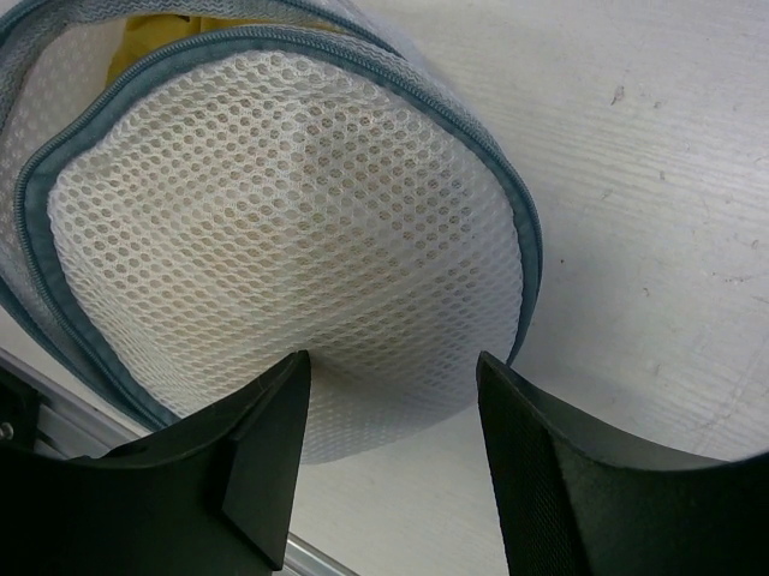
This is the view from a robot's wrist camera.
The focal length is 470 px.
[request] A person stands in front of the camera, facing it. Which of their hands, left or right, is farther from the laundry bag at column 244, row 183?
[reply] left
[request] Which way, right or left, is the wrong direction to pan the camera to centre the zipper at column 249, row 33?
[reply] right
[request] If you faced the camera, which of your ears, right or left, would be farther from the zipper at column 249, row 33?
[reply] left
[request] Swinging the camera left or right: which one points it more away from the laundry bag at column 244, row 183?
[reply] right
